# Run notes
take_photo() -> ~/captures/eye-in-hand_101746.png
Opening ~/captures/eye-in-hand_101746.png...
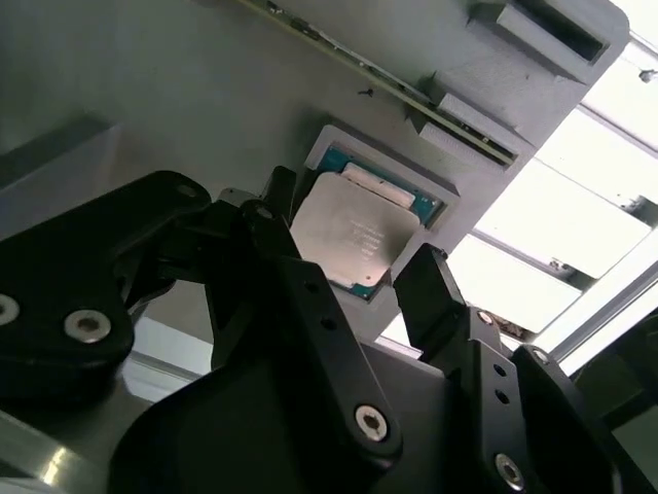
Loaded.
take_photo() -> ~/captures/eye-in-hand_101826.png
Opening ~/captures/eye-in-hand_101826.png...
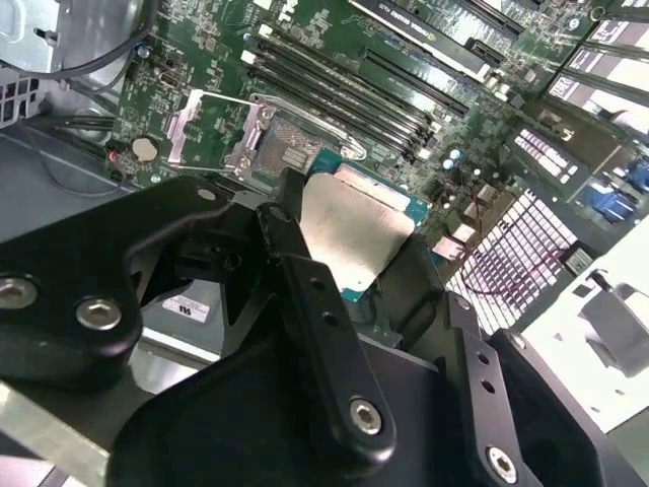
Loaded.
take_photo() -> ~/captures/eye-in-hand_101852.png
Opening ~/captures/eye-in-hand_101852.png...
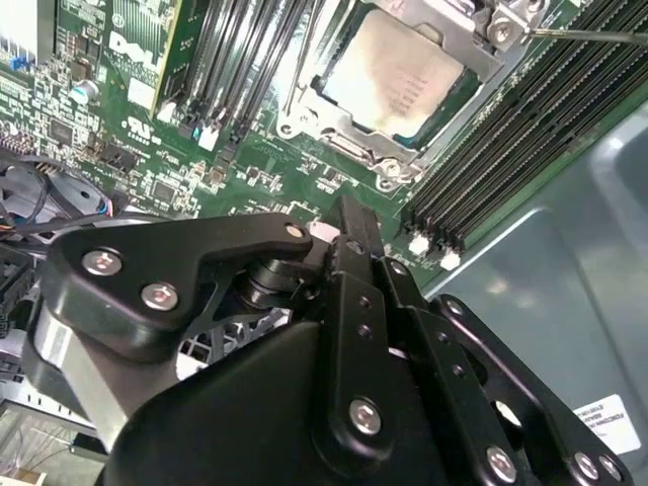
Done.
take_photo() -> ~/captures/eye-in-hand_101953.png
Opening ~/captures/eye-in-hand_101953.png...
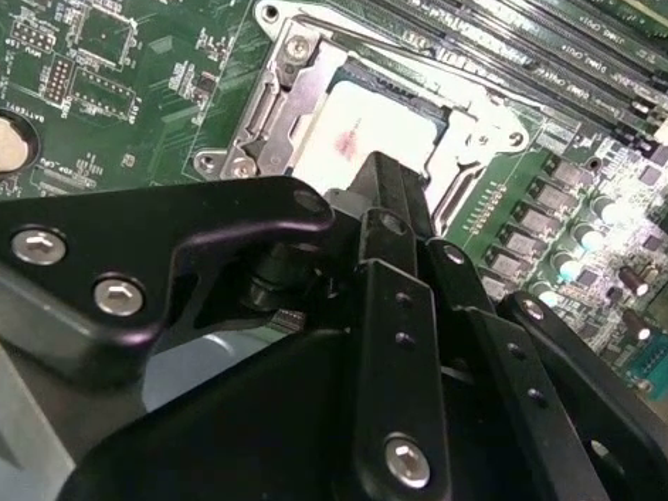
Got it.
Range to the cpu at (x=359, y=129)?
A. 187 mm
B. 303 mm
A

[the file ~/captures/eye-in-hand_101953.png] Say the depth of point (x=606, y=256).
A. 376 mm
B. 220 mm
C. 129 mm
B

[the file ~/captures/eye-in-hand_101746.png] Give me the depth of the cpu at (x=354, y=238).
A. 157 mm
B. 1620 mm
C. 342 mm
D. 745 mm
A

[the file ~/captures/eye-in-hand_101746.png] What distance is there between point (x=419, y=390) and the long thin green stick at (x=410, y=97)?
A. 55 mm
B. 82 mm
B

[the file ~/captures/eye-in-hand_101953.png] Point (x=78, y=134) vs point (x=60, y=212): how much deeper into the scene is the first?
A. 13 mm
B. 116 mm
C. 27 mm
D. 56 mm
B

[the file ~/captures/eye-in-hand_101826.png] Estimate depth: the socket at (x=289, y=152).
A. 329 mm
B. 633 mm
A

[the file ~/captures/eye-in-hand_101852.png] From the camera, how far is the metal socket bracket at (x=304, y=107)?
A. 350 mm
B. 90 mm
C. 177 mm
C

